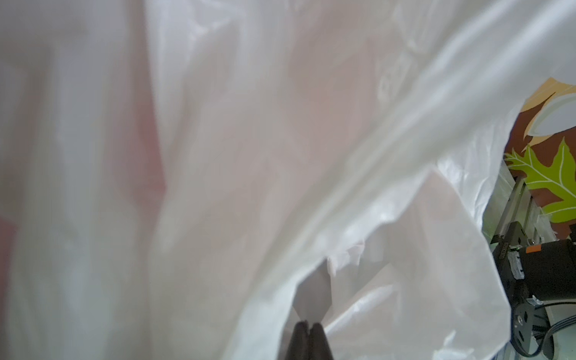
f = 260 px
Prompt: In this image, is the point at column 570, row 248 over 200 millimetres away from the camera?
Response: Yes.

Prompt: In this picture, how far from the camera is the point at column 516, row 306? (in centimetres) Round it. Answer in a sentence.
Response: The estimated depth of the point at column 516, row 306 from the camera is 26 centimetres.

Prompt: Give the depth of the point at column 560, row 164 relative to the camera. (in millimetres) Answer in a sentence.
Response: From the viewpoint of this photo, the point at column 560, row 164 is 468 millimetres away.

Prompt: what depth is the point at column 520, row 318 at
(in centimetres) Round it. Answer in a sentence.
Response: Looking through the camera, the point at column 520, row 318 is about 26 centimetres away.

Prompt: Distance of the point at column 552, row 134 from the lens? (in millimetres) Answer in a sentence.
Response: Measured from the camera, the point at column 552, row 134 is 468 millimetres away.

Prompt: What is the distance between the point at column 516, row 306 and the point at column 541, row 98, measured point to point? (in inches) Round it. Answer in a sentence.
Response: Between the point at column 516, row 306 and the point at column 541, row 98, the distance is 17 inches.

